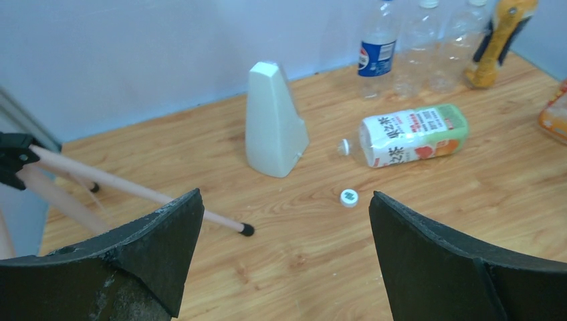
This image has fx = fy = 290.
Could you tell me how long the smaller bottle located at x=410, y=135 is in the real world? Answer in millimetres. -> 221 mm
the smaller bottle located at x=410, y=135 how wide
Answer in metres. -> 0.091 m
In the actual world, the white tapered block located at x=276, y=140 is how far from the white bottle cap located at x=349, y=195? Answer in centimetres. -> 15.6 cm
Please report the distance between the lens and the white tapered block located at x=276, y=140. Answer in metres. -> 0.480 m
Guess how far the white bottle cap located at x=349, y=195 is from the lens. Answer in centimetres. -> 49.6 cm
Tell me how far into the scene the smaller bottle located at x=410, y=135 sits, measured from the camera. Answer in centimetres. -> 48.8 cm
